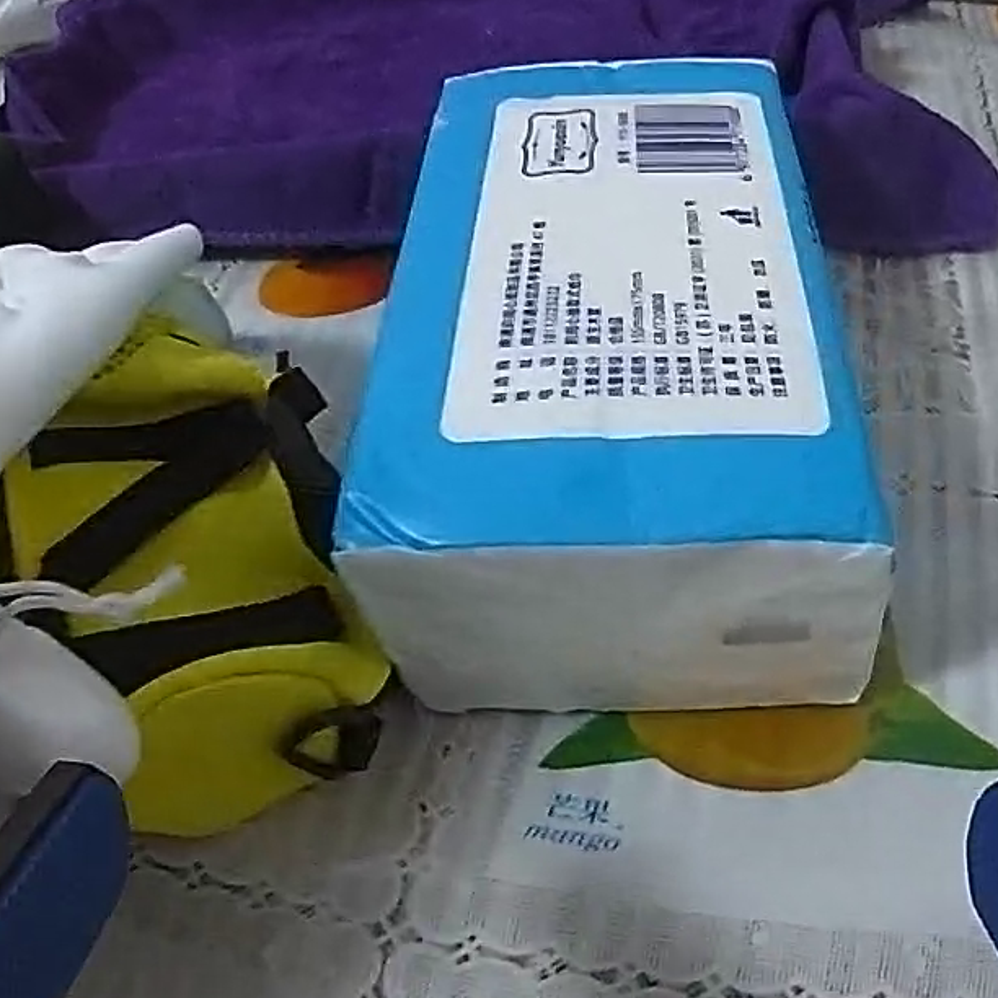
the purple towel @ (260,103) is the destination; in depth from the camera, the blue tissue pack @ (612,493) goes farther
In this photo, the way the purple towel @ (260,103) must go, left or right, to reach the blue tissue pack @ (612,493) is right.
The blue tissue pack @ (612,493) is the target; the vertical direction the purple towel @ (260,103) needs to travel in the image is down.
